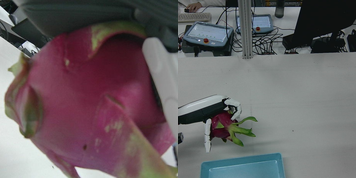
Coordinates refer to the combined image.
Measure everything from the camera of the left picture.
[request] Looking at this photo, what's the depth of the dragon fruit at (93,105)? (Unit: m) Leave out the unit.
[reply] 0.086
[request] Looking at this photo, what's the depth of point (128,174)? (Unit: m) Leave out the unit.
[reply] 0.086
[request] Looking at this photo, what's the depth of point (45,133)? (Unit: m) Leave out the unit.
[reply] 0.095
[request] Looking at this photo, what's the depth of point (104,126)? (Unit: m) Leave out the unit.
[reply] 0.085
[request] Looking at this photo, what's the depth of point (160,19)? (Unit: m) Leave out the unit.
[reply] 0.069
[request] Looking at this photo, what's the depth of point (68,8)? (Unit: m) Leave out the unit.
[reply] 0.078
